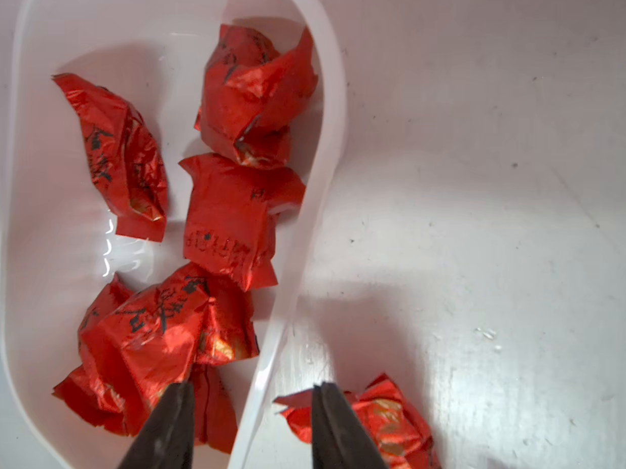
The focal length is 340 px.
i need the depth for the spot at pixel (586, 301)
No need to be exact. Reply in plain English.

The z-distance from the camera to the spot at pixel (586, 301) is 15 cm.

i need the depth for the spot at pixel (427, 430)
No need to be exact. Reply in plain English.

The z-distance from the camera to the spot at pixel (427, 430) is 16 cm.

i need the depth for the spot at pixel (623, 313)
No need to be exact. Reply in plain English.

The z-distance from the camera to the spot at pixel (623, 313) is 15 cm.

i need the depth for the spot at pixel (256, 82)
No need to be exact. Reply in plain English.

The z-distance from the camera to the spot at pixel (256, 82) is 13 cm.

